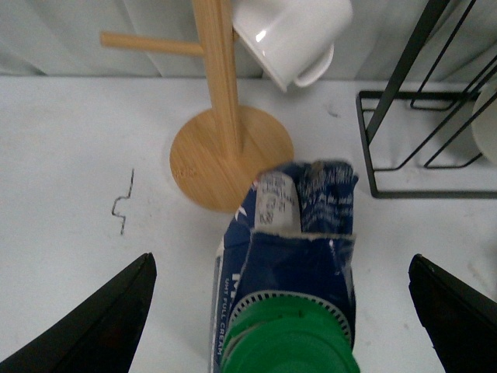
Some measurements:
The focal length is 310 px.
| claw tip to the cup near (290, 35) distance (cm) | 14.8 |
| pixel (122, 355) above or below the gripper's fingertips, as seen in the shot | below |
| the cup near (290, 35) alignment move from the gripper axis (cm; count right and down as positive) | 1.7, -5.8 |
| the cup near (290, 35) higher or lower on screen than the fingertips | higher |
